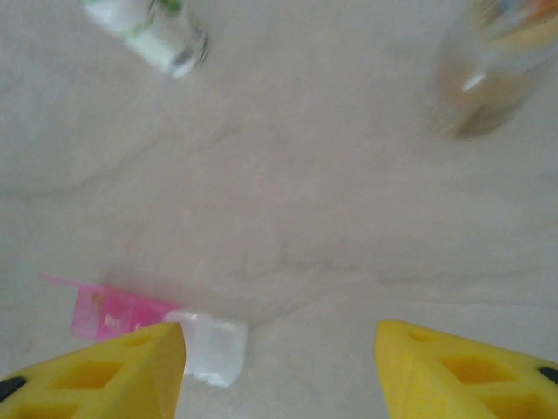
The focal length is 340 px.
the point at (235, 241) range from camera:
25.8 cm
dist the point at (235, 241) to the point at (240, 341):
7.3 cm
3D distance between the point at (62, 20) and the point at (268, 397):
39.6 cm
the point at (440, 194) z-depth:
21.7 cm
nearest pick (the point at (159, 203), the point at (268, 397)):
The point at (268, 397)
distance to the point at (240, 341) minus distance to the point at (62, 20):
-9.1 cm
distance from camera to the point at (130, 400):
6.1 cm
